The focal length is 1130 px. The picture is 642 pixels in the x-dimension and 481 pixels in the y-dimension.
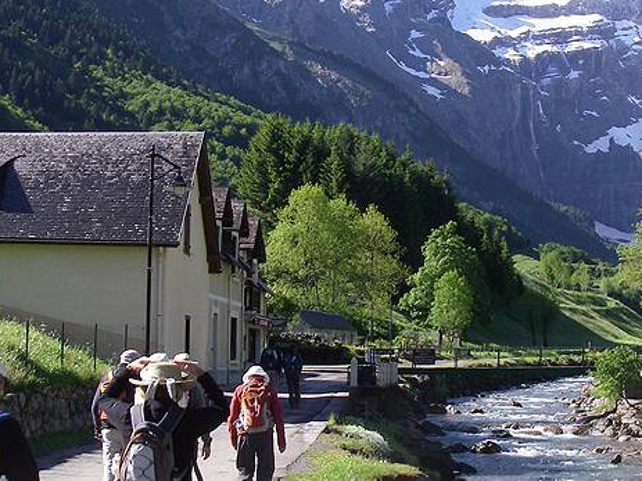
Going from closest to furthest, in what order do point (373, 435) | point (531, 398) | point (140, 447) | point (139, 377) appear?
point (140, 447) → point (139, 377) → point (373, 435) → point (531, 398)

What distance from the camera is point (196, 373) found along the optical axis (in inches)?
395

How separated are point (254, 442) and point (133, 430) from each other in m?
5.56

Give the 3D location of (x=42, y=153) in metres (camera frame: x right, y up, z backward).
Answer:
(-9.20, 2.89, -38.10)

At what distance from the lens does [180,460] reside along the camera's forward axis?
9482mm

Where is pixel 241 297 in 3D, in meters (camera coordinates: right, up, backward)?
(-3.70, -2.67, -53.40)

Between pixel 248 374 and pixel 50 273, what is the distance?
70.1ft

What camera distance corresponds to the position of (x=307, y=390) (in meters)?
44.7

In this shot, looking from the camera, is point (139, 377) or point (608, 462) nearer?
point (139, 377)

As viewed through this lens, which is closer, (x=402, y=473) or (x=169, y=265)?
(x=402, y=473)

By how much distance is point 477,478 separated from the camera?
28.9 m

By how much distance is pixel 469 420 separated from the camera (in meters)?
47.6

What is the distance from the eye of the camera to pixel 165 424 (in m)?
9.29

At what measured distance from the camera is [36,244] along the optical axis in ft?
115

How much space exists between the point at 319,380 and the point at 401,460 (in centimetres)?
2685

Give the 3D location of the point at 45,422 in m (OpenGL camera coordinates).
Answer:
(-5.56, -3.67, -23.27)

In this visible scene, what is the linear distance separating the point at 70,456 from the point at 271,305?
5779cm

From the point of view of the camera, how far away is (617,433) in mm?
40489

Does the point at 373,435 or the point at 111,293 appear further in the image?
the point at 111,293

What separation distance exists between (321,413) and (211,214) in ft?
33.7

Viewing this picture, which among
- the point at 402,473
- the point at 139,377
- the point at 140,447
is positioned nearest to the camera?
the point at 140,447

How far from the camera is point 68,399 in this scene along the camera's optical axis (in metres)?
24.7

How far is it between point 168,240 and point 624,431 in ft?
59.7
